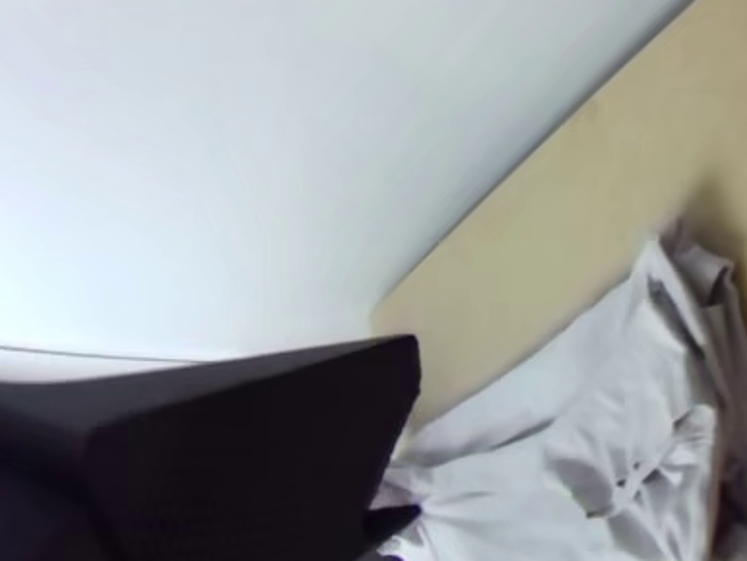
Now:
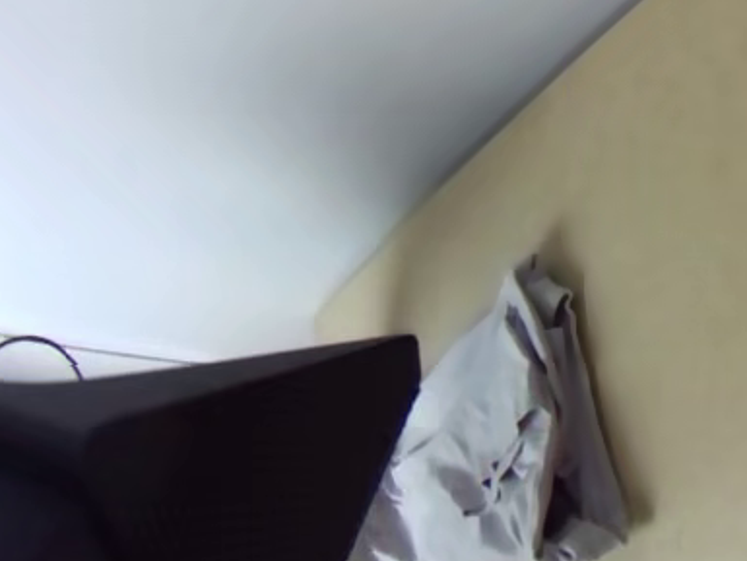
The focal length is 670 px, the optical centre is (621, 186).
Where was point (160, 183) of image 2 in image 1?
[200, 202]
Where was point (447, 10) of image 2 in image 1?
[494, 9]
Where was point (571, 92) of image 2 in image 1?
[633, 88]
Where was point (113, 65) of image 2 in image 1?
[139, 92]
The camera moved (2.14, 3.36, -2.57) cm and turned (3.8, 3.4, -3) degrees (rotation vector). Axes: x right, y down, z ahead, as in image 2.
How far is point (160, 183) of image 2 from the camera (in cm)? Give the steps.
In image 1: (200, 202)
Lens distortion: too large to triangulate
Depth by eye: about 57.5 cm
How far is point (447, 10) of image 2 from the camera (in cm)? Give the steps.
In image 1: (494, 9)
Lens distortion: too large to triangulate
Depth by eye: about 48.7 cm
